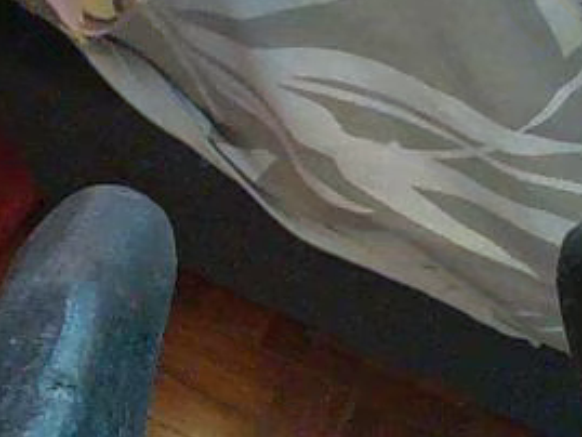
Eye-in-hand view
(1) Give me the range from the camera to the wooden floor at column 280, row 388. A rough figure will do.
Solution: 63 cm
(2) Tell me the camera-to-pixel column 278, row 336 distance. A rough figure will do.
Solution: 64 cm
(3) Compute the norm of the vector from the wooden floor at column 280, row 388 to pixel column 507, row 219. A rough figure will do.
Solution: 34 cm
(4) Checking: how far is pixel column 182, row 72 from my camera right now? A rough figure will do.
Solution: 38 cm
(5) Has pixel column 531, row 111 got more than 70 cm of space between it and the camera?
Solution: No
